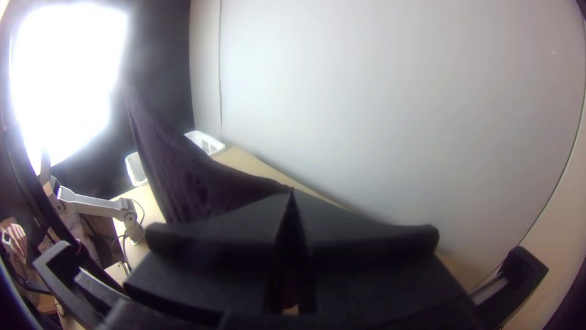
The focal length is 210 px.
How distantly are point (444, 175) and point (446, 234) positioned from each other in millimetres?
266

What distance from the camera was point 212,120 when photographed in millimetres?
1566

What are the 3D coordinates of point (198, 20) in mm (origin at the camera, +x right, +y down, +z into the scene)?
(-761, -961, 1360)

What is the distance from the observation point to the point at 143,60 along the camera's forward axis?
4.318 ft

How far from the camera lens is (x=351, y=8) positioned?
0.62 m

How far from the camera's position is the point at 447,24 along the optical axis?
0.43 m

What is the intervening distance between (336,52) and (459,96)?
0.46 meters

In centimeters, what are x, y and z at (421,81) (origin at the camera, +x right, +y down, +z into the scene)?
(40.0, -18.4, 55.1)

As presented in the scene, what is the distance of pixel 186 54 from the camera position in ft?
5.23

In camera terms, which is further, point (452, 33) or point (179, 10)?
point (179, 10)

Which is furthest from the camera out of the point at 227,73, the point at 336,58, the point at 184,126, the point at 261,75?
the point at 184,126

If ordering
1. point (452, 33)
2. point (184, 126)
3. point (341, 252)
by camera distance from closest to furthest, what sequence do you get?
point (341, 252), point (452, 33), point (184, 126)

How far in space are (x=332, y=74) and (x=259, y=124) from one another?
0.53 m

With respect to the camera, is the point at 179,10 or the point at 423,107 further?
the point at 179,10

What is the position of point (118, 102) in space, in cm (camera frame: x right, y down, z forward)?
(-138.0, -29.4, 120.8)

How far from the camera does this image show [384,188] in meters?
0.74

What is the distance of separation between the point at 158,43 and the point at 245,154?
1288 millimetres

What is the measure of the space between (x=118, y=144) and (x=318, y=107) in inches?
63.76

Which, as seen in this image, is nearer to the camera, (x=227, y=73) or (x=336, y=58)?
(x=336, y=58)

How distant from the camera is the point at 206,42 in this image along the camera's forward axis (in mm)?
1347

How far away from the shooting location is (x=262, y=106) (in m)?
1.08

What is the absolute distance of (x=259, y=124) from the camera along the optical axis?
114.2 centimetres

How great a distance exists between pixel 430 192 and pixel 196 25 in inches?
74.24
